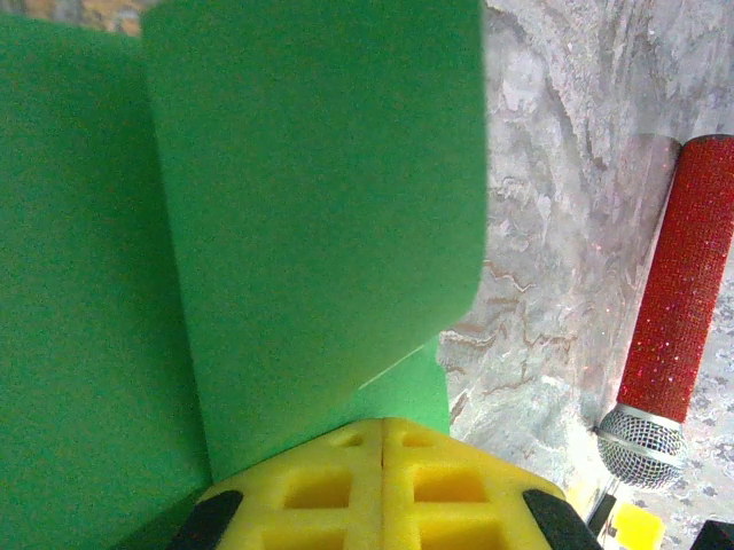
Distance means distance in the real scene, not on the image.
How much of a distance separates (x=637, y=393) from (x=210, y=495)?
0.291m

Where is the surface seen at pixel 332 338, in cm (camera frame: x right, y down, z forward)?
(-0.7, 1.0, 7.5)

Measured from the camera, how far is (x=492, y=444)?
0.507 ft

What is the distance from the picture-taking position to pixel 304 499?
7.2 centimetres

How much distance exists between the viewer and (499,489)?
6.3cm

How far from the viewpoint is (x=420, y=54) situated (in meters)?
0.075

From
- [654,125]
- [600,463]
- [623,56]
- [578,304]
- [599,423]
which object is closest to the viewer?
[623,56]

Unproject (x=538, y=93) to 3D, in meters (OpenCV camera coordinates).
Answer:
(0.045, -0.050, 0.122)

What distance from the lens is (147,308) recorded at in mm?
53

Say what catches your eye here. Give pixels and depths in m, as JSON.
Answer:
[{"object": "paper", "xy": [311, 206], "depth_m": 0.066}, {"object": "cylinder", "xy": [677, 311], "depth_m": 0.278}]

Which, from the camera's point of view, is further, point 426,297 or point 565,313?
point 565,313

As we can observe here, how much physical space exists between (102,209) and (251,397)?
3.3cm

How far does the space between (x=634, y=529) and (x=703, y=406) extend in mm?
204

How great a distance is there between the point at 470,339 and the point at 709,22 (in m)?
0.306

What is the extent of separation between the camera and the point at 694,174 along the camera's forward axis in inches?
11.39

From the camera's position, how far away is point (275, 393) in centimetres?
6.9

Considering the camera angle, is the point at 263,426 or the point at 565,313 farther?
the point at 565,313

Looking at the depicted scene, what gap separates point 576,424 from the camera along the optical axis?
0.249 m
